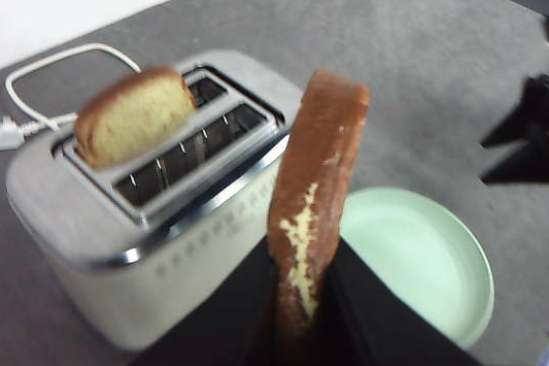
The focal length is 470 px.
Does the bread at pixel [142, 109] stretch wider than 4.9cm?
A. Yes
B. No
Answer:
A
